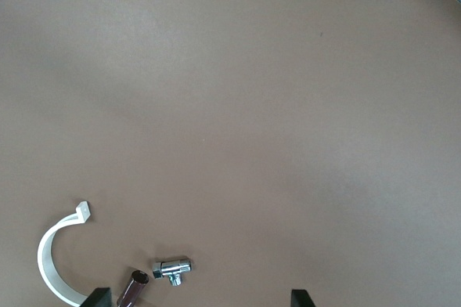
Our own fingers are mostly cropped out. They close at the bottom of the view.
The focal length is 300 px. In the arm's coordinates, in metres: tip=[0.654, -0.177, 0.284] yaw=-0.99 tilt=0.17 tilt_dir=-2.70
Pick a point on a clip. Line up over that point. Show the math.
Clip: pixel (52, 266)
Where the gripper would land: (217, 183)
Error right in the image ~ -0.272 m
Error up in the image ~ -0.135 m
Image right, in the arm's axes = (cos(yaw), sin(yaw)) = (cos(-0.99), sin(-0.99)) = (0.549, -0.836)
Image up, in the arm's axes = (-sin(yaw), cos(yaw)) = (0.836, 0.549)
Move = error right * image right + error up * image up = -0.272 * (0.549, -0.836) + (-0.135) * (0.836, 0.549) = (-0.262, 0.153) m
Target = tip + move = (0.654, -0.177) + (-0.262, 0.153) = (0.392, -0.024) m
Distance to move = sqrt((-0.262)**2 + 0.153**2) = 0.303 m
Lined up already (within 0.02 m)? 0.303 >= 0.02, so no
